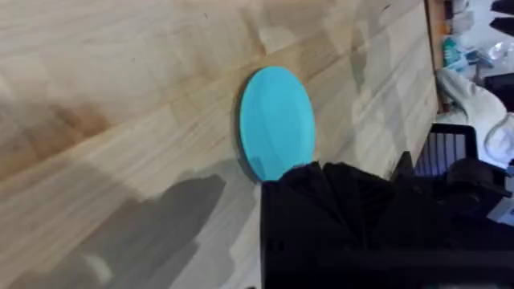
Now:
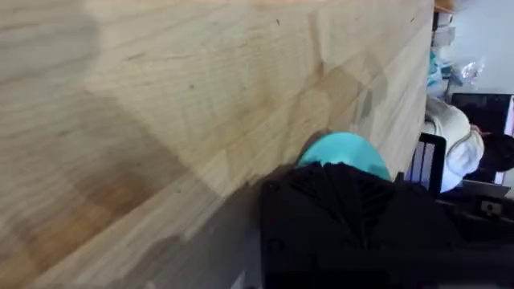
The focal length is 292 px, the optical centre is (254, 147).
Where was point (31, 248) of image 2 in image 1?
[32, 144]
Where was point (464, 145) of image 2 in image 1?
[502, 130]
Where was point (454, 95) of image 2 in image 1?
[486, 78]
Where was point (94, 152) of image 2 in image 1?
[65, 95]
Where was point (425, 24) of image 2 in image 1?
[411, 10]
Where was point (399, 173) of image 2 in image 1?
[404, 155]
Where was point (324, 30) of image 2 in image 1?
[259, 20]
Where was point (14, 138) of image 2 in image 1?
[17, 82]
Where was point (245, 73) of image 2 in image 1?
[179, 52]
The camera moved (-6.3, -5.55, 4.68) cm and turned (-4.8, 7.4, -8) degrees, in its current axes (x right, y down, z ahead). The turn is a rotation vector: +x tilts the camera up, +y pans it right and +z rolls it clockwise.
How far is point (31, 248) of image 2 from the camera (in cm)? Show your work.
In image 1: (32, 144)
Lens distortion: small
With the camera's turn undone = (32, 144) rotated by (4.8, -7.4, 8) degrees = (-32, 80)
Disparity in y = 80 − 248 = -168 px
Pixels from centre = 80 − 147 = -67 px
Depth = (focal length × move down − pixels from centre × move ahead) ÷ disparity = (292 × (-5.55) − (-67) × 4.68) ÷ (-168) = (-1620.6 − (-313.56)) ÷ (-168) = -1307.04 ÷ (-168) = 7.8 cm
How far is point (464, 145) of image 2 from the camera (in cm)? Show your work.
In image 1: (502, 130)
Lens distortion: small
With the camera's turn undone = (502, 130) rotated by (4.8, -7.4, 8) degrees = (446, 137)
Disparity in x = 446 − 464 = -18 px
Pixels from centre = 446 − 254 = 192 px
Depth = (focal length × move right − pixels from centre × move ahead) ÷ disparity = (292 × (-6.3) − 192 × 4.68) ÷ (-18) = (-1839.6 − 898.56) ÷ (-18) = -2738.16 ÷ (-18) = 152.1 cm
